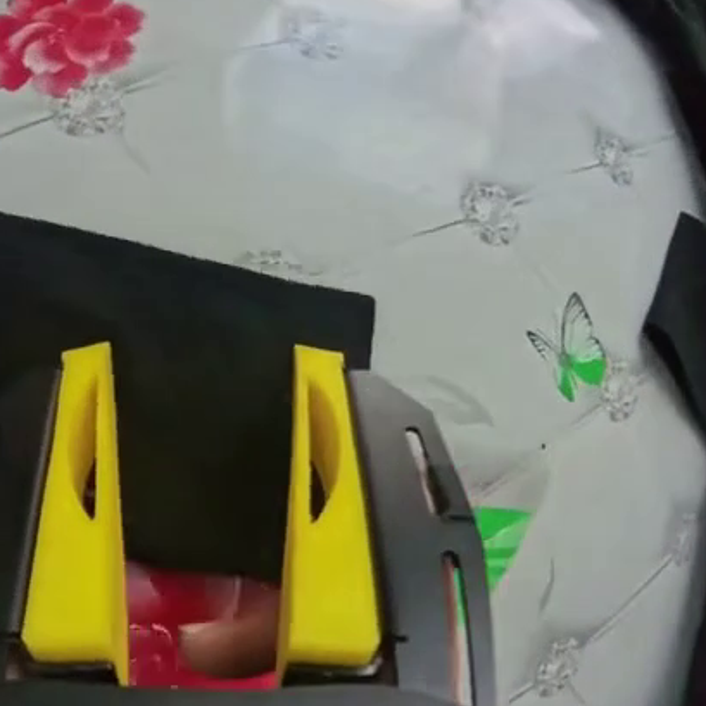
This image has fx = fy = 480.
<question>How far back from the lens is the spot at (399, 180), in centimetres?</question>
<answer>25.3</answer>
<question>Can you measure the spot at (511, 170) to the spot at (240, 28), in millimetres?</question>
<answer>175</answer>
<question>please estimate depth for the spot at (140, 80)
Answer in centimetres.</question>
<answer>21.0</answer>
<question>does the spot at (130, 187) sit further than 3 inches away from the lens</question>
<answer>Yes.</answer>
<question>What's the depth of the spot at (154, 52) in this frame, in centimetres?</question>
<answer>21.5</answer>
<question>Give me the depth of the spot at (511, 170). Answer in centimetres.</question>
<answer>28.3</answer>
